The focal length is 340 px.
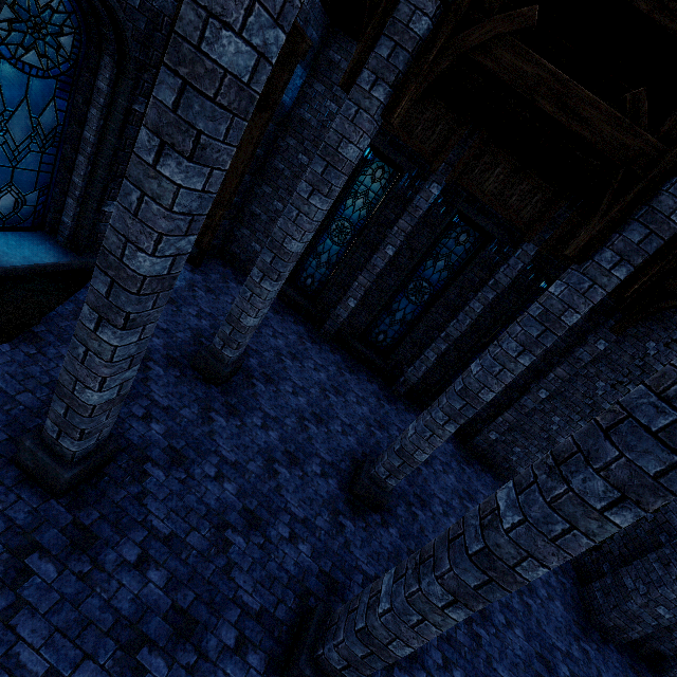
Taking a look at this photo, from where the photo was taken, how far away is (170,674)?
3438mm

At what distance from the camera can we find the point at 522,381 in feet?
33.0

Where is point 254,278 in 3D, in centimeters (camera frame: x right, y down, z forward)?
(-147, -104, 590)

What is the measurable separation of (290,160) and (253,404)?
23.5ft

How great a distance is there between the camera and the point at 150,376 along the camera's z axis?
20.0 feet

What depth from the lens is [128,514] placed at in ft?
14.0

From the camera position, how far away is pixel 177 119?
2316 millimetres

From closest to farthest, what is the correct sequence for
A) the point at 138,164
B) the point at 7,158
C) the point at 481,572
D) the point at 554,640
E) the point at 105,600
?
1. the point at 138,164
2. the point at 481,572
3. the point at 105,600
4. the point at 7,158
5. the point at 554,640

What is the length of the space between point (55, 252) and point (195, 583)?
238 inches

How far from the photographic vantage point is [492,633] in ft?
20.0

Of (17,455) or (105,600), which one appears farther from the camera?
(17,455)

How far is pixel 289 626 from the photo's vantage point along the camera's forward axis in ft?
14.3

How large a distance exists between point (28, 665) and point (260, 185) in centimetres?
1053

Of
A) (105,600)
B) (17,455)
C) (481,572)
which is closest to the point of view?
(481,572)

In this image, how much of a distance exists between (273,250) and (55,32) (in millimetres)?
4012

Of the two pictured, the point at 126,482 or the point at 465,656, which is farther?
the point at 465,656

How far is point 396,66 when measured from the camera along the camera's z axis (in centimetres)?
442

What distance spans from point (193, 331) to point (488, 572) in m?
7.00

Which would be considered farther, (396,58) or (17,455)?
(396,58)

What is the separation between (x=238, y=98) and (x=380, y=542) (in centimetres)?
679

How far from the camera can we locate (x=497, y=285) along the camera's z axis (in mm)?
9219

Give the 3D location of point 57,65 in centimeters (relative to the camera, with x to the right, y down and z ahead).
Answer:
(-404, -393, 487)

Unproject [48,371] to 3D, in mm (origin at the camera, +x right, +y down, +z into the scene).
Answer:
(-4356, 500, 5078)
